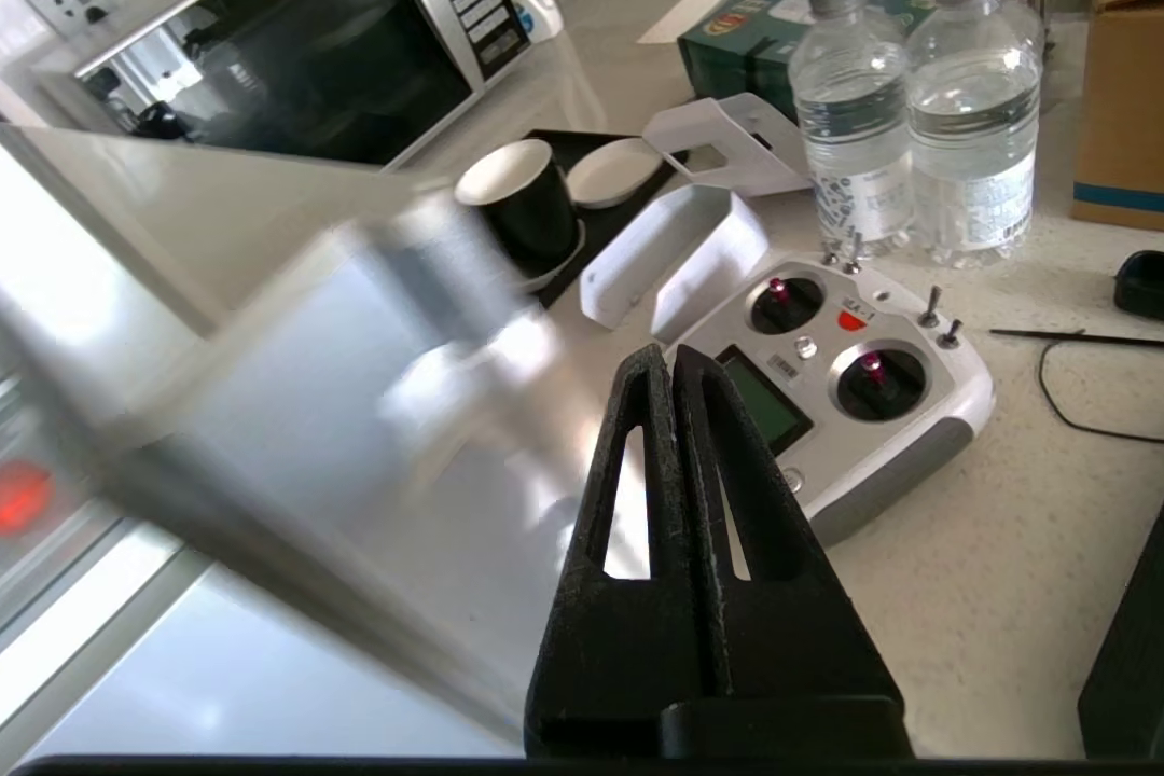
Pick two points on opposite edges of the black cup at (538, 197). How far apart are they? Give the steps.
Actual size ≈ 7.9 cm
Edges: (496, 235), (564, 175)
Size in pixels = sqrt((564 - 496)^2 + (235 - 175)^2) = 91 px
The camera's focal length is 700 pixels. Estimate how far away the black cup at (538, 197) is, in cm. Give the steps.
Distance from the camera = focal length * actual size / size in pixels = 700 * 7.9 / 91 = 60.8 cm
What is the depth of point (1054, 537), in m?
0.347
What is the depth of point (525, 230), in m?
0.606
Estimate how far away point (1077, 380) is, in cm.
39.4
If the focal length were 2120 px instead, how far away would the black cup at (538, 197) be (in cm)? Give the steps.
Distance from the camera = focal length * actual size / size in pixels = 2120 * 7.9 / 91 = 184.0 cm
